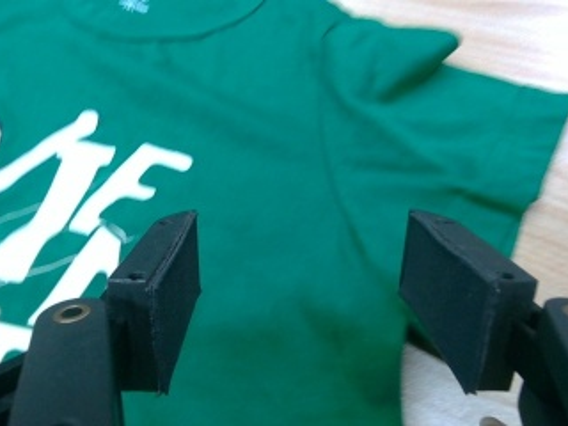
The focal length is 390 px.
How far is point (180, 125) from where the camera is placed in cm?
17.2

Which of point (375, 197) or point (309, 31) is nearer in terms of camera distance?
point (375, 197)

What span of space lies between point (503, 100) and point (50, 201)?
0.659 feet

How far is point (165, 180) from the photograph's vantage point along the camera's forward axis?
0.509ft

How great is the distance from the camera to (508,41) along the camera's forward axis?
0.205 m

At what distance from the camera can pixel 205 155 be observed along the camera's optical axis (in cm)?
16.1

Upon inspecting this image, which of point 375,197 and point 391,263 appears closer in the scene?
point 391,263

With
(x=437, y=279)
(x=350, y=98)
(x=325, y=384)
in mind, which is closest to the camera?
(x=437, y=279)

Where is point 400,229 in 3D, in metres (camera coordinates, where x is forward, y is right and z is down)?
(0.129, 0.038, 0.006)

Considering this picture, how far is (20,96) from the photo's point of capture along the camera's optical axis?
186mm

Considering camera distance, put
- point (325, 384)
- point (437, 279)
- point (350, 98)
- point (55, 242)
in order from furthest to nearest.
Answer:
point (350, 98) > point (55, 242) > point (325, 384) > point (437, 279)

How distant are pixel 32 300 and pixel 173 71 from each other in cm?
12.4

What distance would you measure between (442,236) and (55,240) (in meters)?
0.133

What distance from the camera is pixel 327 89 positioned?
0.604 ft

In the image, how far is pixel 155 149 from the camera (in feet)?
0.539

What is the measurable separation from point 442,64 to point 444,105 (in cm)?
3.1

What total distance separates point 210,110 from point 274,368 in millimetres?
116

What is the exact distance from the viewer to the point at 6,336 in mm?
122

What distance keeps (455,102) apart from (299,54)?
8.0cm

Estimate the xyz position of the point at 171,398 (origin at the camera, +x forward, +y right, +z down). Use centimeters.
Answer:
(9.6, -2.8, 4.7)

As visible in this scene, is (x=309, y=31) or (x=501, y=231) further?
(x=309, y=31)

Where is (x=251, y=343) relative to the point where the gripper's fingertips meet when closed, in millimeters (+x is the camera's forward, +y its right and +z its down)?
(7, -15, 34)

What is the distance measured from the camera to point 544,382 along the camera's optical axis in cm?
6.2

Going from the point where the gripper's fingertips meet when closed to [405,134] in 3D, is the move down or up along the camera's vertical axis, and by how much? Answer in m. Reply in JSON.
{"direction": "up", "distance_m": 0.040}

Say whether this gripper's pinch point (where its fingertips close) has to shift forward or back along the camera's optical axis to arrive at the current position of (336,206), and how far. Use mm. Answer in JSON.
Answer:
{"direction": "forward", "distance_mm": 33}

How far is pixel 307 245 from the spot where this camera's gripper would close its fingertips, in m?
0.026

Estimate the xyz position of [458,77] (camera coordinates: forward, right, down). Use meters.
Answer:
(0.188, 0.084, -0.065)
